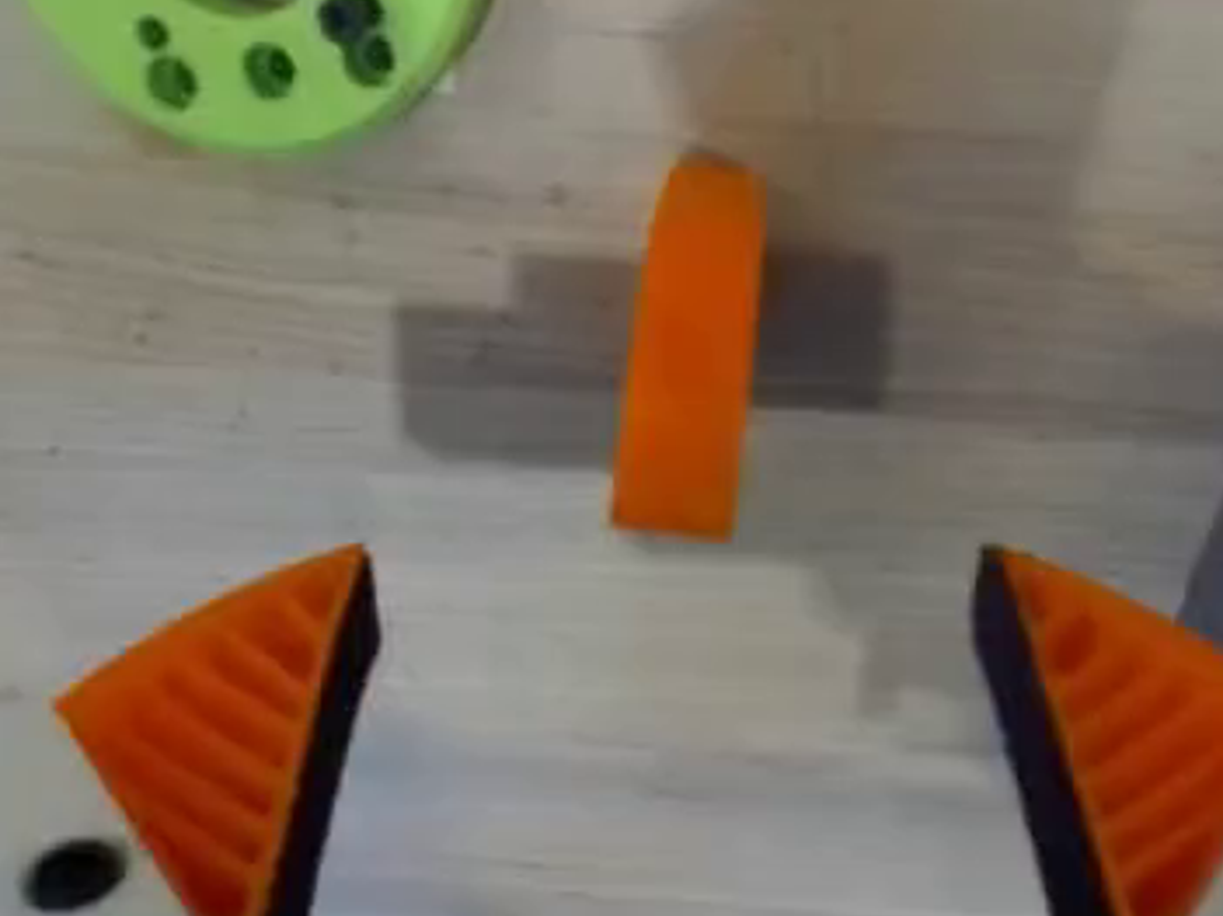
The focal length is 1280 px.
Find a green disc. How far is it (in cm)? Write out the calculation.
Position in the image: (256, 74)
Edge pixels: (64, 41), (465, 41)
Size in pixels = 465 - 64 = 401 px
Real size ≈ 7.4 cm
Depth = focal length × real size / size in pixels = 1280 × 7.4 / 401 = 23.6 cm
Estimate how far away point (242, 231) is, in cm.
27.0
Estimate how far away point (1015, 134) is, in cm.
25.2
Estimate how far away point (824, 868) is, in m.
0.342
